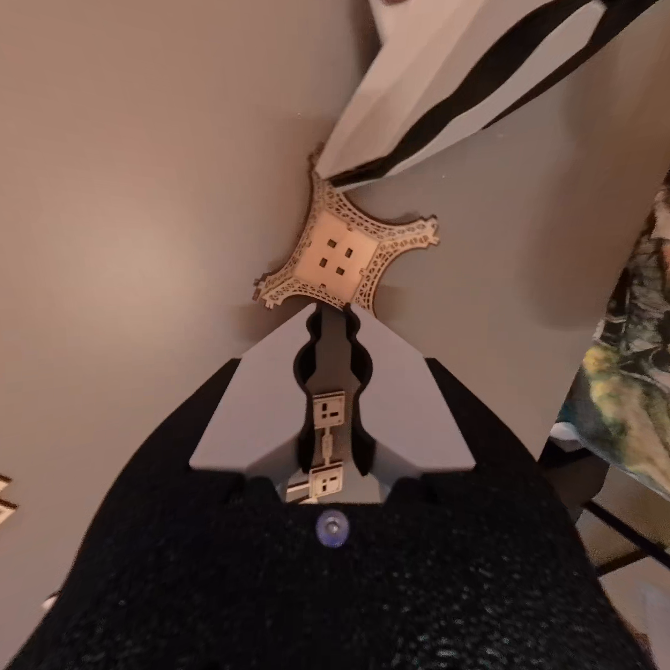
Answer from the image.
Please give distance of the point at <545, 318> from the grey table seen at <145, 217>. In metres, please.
0.277 m.
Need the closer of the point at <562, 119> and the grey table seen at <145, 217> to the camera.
The grey table seen at <145, 217>.
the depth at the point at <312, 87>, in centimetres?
12.7 cm.
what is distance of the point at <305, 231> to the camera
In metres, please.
0.147 m.
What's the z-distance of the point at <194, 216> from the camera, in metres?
0.129 m.
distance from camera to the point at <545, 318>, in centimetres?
22.8 cm.
